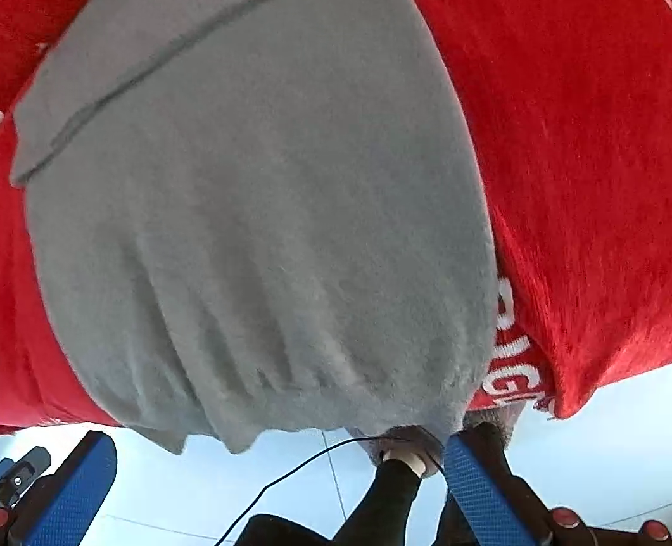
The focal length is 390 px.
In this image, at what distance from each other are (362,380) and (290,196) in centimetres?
11.3

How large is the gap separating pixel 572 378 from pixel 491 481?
14.6 centimetres

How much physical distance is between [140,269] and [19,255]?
0.268 m

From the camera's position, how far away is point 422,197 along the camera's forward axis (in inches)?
7.37

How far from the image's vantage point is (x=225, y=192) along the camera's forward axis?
22.3 cm

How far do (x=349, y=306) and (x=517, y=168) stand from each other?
0.116m

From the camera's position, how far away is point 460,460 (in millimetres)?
98

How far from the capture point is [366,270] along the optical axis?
205mm

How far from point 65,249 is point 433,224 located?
1.011 ft

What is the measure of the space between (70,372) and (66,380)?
0.96 inches

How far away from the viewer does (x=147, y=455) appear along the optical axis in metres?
0.970

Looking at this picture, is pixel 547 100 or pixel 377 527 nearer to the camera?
pixel 547 100

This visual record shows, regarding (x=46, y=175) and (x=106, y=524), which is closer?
(x=46, y=175)

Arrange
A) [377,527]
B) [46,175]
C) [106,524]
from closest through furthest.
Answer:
[46,175]
[377,527]
[106,524]

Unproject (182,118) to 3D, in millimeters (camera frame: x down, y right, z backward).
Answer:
(-108, -98, -234)

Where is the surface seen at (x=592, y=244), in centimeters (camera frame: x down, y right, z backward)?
(-1.9, 13.5, -17.2)

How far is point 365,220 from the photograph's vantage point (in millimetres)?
200

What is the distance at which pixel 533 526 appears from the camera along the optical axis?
0.206ft

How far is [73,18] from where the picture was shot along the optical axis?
342 mm

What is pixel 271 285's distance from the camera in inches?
8.74

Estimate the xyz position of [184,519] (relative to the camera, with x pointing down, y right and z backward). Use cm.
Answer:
(75.2, -44.7, -95.3)

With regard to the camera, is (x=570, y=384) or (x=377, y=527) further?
(x=377, y=527)

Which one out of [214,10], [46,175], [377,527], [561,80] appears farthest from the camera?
[377,527]
